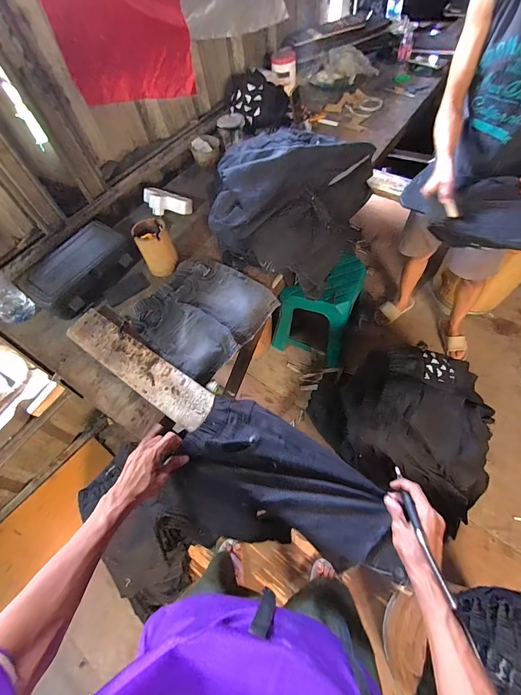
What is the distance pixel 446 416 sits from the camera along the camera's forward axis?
1.032 meters

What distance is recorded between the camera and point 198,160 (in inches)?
52.13

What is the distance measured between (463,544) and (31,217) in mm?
2042

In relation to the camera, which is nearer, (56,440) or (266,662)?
(266,662)

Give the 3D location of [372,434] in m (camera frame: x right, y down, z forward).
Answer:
(0.382, 0.296, 1.116)

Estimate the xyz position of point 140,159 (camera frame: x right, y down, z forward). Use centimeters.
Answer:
(-44.9, -70.5, 122.5)

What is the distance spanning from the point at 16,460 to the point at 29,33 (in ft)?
4.790

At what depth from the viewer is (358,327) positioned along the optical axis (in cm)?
186.7

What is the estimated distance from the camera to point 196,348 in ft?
2.712

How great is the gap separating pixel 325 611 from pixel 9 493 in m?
1.548

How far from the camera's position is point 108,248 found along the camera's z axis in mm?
976

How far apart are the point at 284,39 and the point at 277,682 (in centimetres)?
234.7

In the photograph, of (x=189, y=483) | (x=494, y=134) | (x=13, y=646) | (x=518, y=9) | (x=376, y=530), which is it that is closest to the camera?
(x=13, y=646)

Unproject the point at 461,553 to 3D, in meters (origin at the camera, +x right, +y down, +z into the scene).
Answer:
(0.851, 0.874, 1.385)

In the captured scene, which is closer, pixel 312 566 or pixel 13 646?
pixel 13 646

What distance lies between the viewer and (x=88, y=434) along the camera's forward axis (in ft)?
5.595

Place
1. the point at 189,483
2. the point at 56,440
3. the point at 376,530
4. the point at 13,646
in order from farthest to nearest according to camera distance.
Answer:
the point at 56,440 → the point at 189,483 → the point at 376,530 → the point at 13,646

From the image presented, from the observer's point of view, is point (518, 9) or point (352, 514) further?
point (518, 9)

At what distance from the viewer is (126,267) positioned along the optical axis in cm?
98.9

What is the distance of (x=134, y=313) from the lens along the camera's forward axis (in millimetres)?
915

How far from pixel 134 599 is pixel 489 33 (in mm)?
2088

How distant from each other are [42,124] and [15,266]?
42.1cm

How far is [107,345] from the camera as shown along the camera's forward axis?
850 mm
